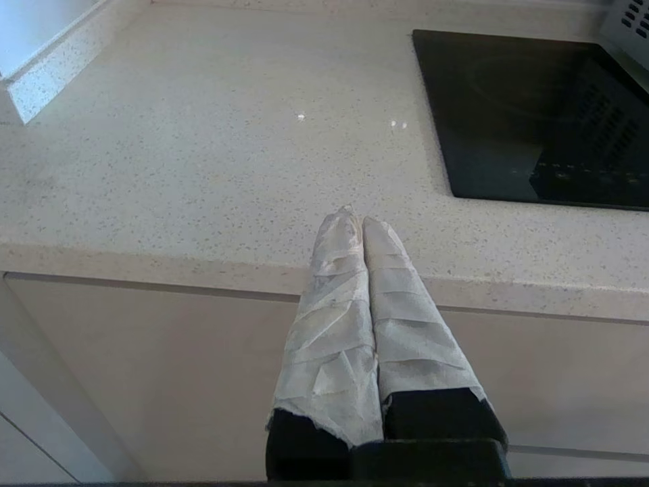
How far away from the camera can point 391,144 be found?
0.494 meters

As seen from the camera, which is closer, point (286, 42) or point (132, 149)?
point (132, 149)

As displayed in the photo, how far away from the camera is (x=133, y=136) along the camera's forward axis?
481 millimetres

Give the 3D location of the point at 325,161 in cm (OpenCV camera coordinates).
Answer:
(0.0, -8.7, 46.4)

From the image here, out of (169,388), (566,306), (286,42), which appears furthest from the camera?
(286,42)

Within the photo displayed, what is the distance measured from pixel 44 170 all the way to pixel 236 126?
0.205 meters

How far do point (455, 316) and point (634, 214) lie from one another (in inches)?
8.08

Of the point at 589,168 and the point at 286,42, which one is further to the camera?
the point at 286,42

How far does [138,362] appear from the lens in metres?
0.522

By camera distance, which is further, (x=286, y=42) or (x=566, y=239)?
(x=286, y=42)

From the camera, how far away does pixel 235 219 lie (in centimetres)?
39.9

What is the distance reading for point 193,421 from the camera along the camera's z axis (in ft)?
2.103

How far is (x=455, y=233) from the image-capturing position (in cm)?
39.8

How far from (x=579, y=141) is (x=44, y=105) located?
2.071 ft

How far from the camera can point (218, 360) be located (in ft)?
1.635

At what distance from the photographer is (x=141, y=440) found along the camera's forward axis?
0.729m

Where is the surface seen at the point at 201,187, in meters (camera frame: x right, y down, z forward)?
(-0.122, -0.056, 0.428)

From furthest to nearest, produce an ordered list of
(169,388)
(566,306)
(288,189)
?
(169,388), (288,189), (566,306)

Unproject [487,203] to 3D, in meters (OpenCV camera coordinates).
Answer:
(0.158, -0.039, 0.429)

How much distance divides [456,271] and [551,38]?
1.855ft

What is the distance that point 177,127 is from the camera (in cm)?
49.5

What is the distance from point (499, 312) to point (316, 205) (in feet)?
0.638

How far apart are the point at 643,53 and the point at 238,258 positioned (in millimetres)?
635
